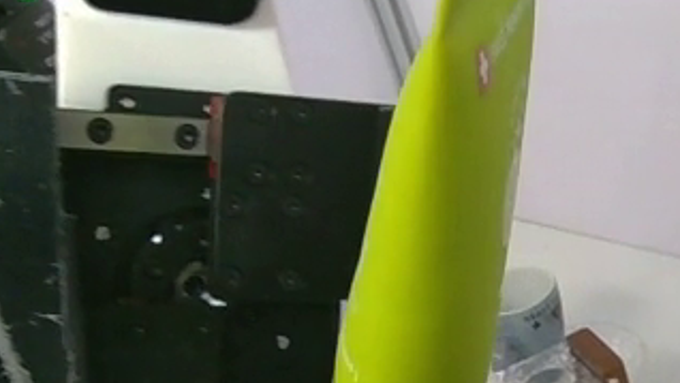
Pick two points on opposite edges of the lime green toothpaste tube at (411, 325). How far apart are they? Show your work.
Actual size ~ 1.8 cm
Edge pixels: (344, 316), (495, 338)
Size in pixels = sqrt((495 - 344)**2 + (338 - 316)**2) = 153 px
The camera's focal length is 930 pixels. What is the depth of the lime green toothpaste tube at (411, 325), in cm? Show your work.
Distance = focal length * actual size / size in pixels = 930 * 1.8 / 153 = 10.9 cm
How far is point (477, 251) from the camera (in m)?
0.104
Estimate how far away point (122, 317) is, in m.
0.209
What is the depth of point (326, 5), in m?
0.957
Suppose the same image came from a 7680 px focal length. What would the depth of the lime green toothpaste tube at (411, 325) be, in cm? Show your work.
Distance = focal length * actual size / size in pixels = 7680 * 1.8 / 153 = 90.4 cm
